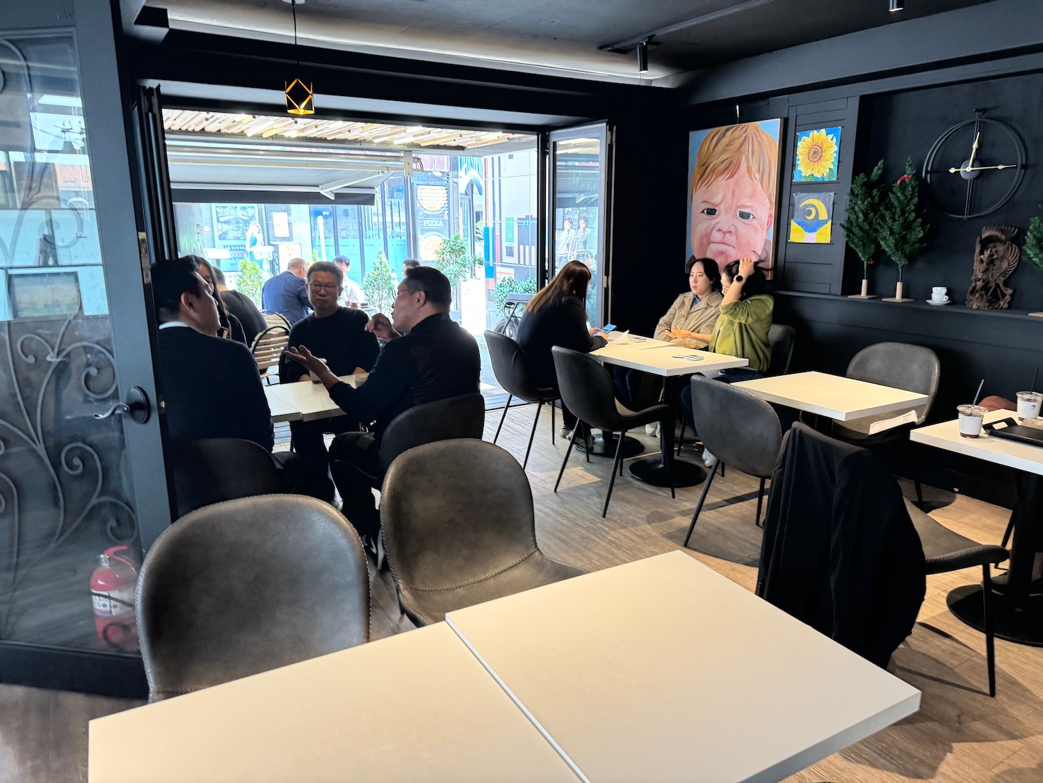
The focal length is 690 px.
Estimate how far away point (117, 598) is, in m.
2.385
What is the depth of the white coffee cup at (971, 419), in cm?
249.2
